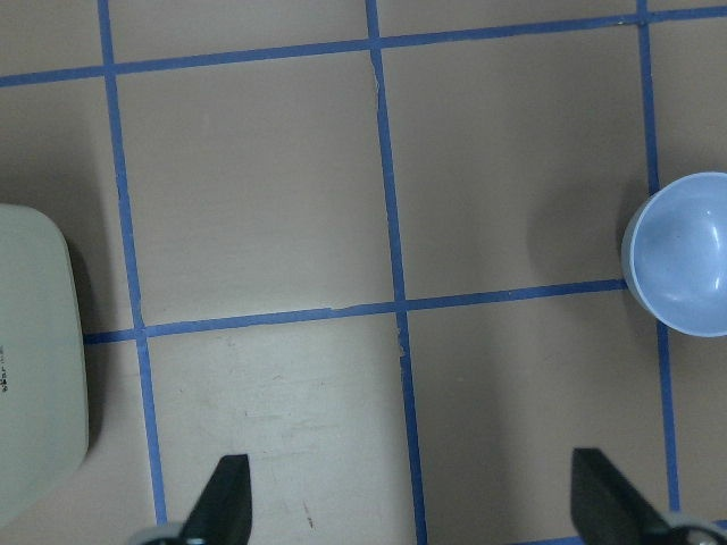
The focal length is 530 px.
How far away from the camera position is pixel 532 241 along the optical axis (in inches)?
18.86

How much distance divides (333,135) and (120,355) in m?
0.278

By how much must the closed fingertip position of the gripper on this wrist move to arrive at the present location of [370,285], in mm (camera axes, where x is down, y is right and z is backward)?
(-48, -8, -319)

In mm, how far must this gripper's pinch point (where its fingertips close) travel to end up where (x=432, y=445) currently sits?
344

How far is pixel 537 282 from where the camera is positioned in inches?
18.92

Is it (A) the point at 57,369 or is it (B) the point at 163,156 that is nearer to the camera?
(A) the point at 57,369

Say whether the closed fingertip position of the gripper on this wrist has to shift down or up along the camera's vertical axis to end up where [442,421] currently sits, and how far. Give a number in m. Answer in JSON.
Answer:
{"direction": "down", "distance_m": 0.078}

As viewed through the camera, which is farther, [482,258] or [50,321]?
[482,258]

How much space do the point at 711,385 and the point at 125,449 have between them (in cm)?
54.4

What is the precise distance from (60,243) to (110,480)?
0.724ft

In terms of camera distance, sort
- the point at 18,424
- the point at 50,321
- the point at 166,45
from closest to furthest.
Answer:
the point at 18,424, the point at 50,321, the point at 166,45

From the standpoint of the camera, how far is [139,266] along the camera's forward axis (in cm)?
47.7

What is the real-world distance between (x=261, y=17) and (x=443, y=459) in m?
0.433

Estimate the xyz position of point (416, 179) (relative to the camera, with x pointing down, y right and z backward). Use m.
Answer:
(-0.086, 0.045, -0.476)

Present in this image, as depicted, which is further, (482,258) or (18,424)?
(482,258)

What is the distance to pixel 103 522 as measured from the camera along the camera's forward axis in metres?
0.486

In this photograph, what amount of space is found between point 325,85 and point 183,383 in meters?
0.298

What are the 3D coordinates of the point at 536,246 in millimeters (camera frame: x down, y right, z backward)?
(-25, 155, -479)

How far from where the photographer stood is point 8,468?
1.190 feet

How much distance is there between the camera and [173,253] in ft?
1.563

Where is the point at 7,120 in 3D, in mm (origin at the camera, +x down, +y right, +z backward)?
(-138, -322, -470)

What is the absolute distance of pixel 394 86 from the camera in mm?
472

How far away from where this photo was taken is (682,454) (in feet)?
1.602

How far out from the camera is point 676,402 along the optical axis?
0.486m

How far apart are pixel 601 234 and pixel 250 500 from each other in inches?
16.74

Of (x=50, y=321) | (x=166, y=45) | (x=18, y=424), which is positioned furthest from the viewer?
(x=166, y=45)

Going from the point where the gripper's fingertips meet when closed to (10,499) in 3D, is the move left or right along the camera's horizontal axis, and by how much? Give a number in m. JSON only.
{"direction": "left", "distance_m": 0.260}
